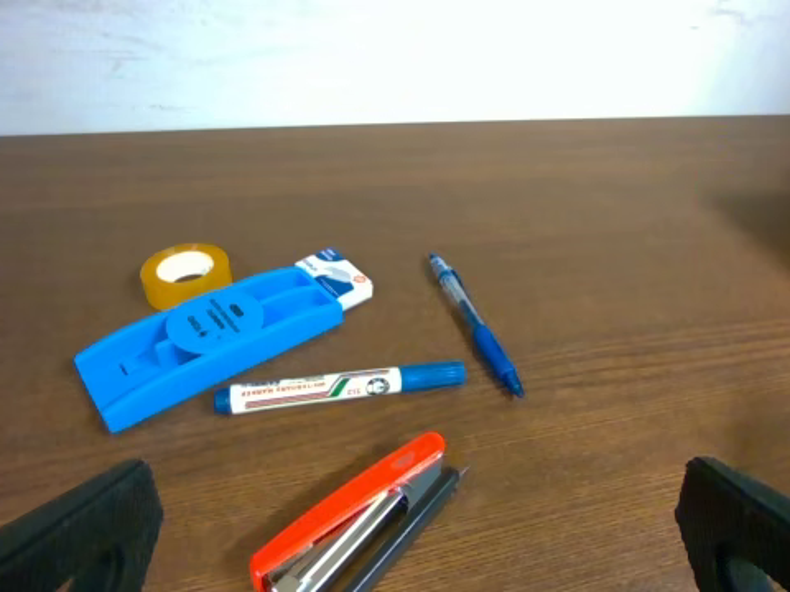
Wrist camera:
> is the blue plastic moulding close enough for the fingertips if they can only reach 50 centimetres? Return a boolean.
True
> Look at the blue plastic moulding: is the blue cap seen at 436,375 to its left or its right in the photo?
right
